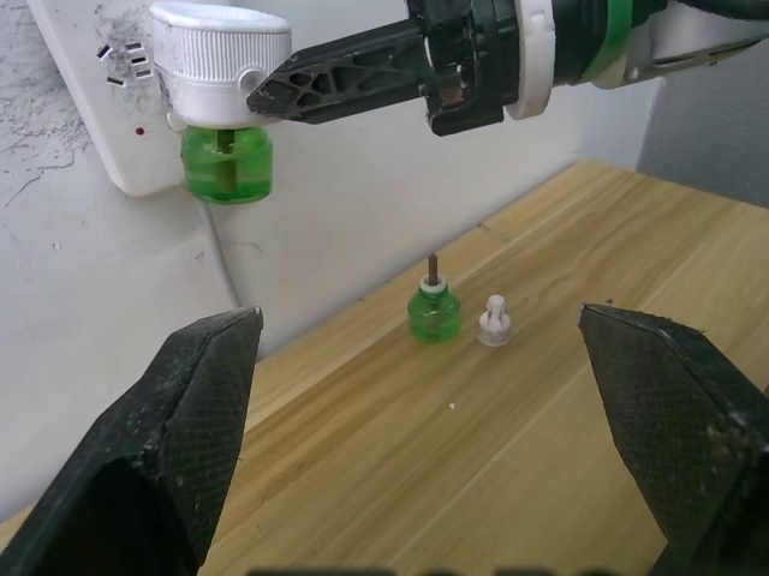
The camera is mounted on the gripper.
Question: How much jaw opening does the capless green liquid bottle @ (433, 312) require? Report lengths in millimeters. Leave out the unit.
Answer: 36

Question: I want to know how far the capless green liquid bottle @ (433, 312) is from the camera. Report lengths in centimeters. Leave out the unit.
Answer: 38.4

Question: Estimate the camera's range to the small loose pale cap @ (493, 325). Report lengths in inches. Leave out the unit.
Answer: 14.7

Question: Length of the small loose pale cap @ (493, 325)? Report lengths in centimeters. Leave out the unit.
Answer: 4.3

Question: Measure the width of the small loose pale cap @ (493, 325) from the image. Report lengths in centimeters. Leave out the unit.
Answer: 2.6

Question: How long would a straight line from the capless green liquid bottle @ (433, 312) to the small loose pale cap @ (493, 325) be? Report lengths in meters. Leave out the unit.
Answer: 0.048

